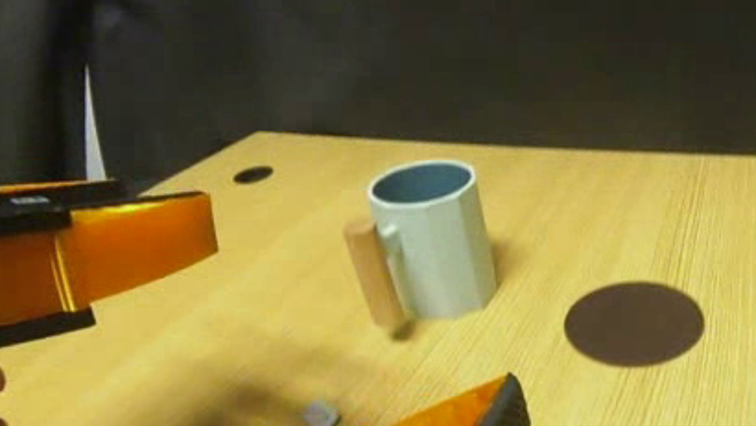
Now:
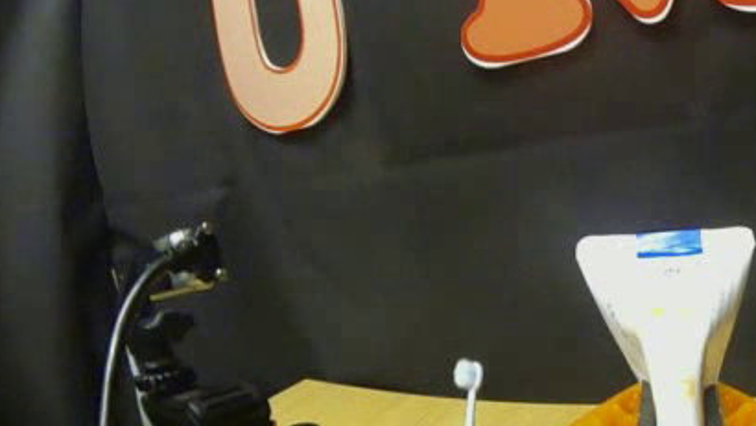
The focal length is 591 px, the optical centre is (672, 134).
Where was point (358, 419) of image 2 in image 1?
[306, 163]
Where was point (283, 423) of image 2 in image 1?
[239, 165]
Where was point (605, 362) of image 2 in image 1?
[540, 106]
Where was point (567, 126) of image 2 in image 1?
out of view
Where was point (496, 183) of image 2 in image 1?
out of view
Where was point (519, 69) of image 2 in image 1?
out of view
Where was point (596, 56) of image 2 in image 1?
out of view
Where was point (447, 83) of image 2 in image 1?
out of view
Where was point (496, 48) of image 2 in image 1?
out of view
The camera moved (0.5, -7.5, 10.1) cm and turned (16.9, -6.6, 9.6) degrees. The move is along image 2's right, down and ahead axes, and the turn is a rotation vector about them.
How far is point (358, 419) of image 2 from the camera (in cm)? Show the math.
Same point in image 1: (306, 163)
Lens distortion: too large to triangulate
Estimated depth ≈ 49.9 cm
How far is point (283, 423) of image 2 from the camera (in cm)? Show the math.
Same point in image 1: (239, 165)
Lens distortion: too large to triangulate
Estimated depth ≈ 48.9 cm
